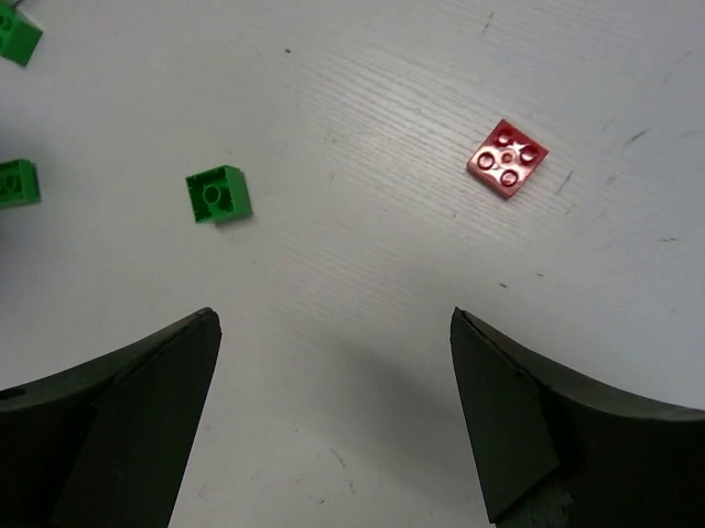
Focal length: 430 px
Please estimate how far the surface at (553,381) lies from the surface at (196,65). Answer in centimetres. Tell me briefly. roughly 30.8 cm
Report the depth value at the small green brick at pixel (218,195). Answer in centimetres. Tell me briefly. Approximately 28.9 cm.
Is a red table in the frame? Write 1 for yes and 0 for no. 0
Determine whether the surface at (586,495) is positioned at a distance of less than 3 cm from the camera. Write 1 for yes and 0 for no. 0
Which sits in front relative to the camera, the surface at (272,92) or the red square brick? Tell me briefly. The red square brick, by the look of it.
